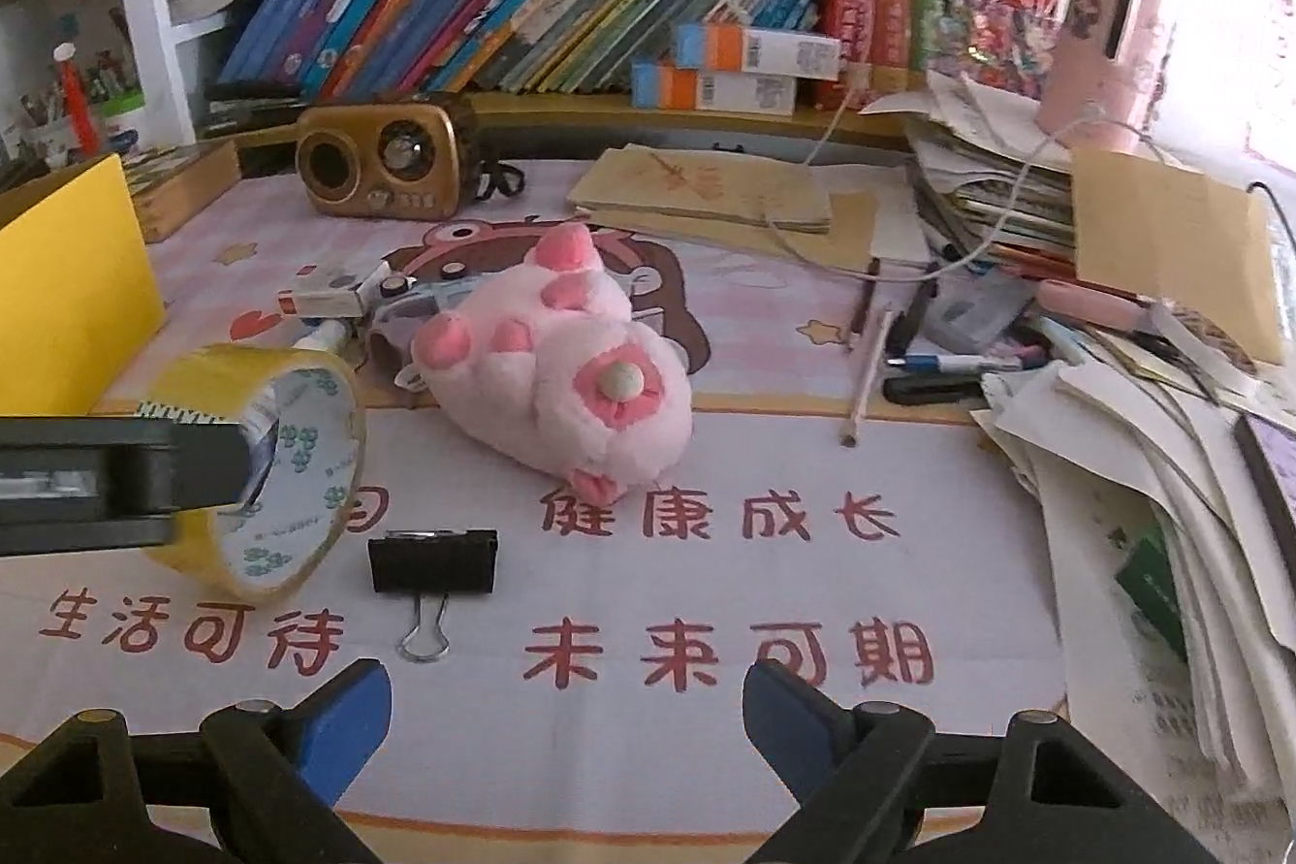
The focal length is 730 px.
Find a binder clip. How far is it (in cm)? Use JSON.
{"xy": [420, 565], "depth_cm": 24.0}
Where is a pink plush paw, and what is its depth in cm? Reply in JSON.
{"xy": [441, 342], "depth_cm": 25.1}
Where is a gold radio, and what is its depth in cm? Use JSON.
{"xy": [403, 158], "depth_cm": 44.3}
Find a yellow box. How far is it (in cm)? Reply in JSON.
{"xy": [15, 303], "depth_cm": 26.9}
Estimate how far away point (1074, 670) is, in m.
0.203
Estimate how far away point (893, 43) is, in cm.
54.8
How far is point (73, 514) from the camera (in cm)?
10.5
